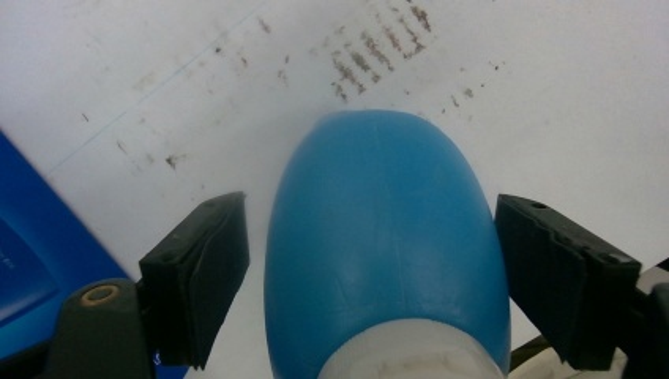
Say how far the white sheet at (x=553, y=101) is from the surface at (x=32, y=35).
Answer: Approximately 324 mm.
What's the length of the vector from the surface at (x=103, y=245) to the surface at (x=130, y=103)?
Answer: Approximately 97 mm.
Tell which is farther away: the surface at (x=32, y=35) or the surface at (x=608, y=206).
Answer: The surface at (x=608, y=206).
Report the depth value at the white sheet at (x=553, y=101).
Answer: Approximately 221 mm.
